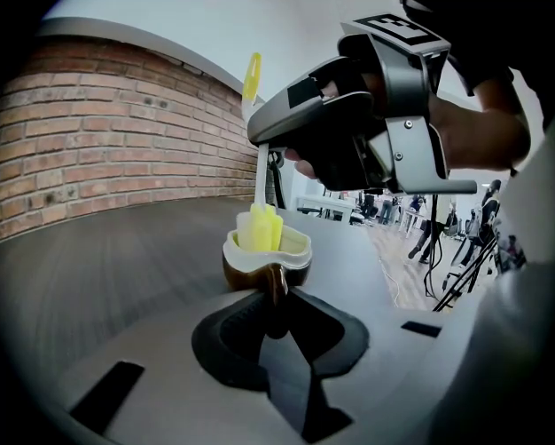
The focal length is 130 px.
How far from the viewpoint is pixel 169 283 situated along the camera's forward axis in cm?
13.1

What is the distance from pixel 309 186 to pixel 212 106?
1885 millimetres

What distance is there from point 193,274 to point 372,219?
466.4 cm

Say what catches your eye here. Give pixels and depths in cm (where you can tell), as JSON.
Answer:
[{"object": "brick wall", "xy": [108, 145]}, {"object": "small brown cup", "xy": [264, 260], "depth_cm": 9.7}]

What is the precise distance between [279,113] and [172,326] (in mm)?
213

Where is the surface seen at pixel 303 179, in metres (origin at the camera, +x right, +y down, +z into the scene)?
(0.302, -0.491, 1.488)

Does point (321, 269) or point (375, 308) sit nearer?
point (375, 308)

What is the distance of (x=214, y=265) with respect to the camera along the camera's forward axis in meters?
0.184

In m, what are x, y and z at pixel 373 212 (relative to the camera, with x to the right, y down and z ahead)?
(2.852, -0.278, 3.482)

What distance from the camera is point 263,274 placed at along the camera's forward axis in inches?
3.58

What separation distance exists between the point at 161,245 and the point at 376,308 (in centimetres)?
34.9

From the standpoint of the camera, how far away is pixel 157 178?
44.7 cm

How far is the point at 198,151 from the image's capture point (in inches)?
22.86

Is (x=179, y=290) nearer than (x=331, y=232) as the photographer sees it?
Yes

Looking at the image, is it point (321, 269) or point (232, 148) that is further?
point (232, 148)

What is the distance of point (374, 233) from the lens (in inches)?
112.38

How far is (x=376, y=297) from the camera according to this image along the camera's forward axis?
0.146 meters

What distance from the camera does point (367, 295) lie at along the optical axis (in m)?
0.150
